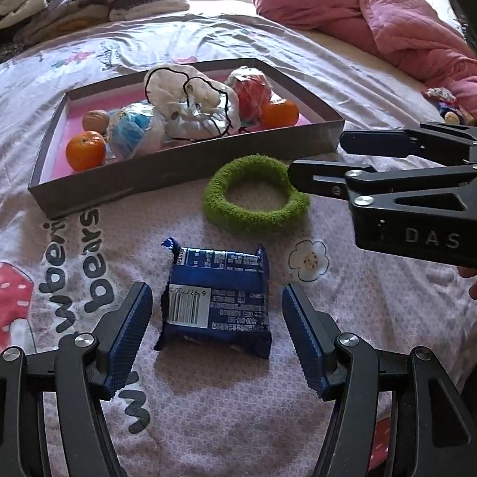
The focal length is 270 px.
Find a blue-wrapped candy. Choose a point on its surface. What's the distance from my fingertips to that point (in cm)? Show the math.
Where the fingertips would meet: at (219, 288), depth: about 13.1 cm
Blue-wrapped candy: at (215, 293), depth: about 13.8 cm
Ahead = object depth - fingertip depth = 13.8 - 13.1 = 0.7 cm
Right of the fingertips: about -0.2 cm
Down from the fingertips: about 0.5 cm
Total distance = sqrt(ahead^2 + right^2 + down^2) = sqrt(0.7^2 + (-0.2)^2 + 0.5^2) = 0.9 cm
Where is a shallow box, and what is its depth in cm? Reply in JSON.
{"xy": [62, 192], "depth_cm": 18.9}
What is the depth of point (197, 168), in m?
0.218
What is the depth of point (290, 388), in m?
0.121
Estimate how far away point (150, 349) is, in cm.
13.7
